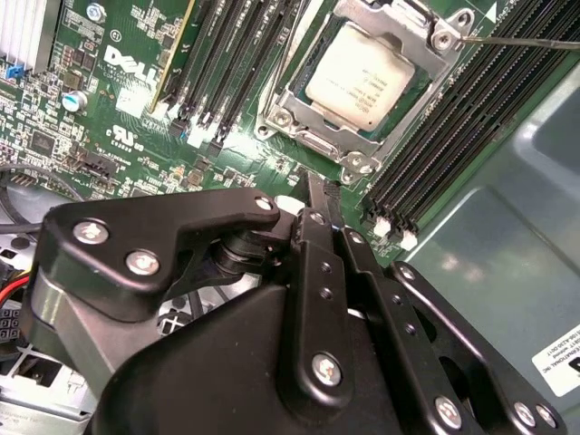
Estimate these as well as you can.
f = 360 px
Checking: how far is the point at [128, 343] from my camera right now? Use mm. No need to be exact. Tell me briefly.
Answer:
Around 65 millimetres.
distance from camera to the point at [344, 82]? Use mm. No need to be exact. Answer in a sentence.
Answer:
It's about 173 millimetres away.
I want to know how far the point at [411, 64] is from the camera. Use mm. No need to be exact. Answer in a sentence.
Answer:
I'd say 170 millimetres.
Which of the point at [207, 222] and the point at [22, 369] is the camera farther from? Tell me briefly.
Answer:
Looks like the point at [22, 369].
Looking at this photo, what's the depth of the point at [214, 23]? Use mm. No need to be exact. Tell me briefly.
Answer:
Maybe 163 millimetres.
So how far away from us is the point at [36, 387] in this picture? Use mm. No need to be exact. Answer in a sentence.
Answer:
The depth is 188 millimetres.
